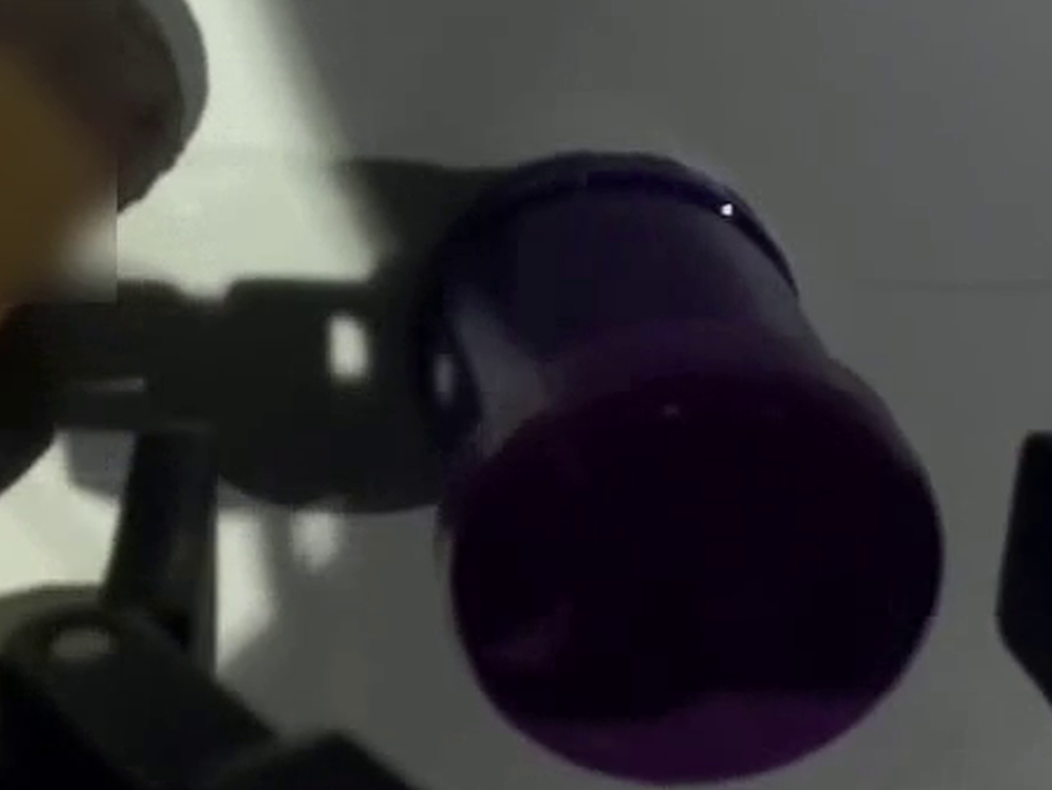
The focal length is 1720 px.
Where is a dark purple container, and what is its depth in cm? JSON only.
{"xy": [682, 514], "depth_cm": 15.4}
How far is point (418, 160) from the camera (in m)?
0.200
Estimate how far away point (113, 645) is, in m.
0.118
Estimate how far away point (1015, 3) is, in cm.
19.2
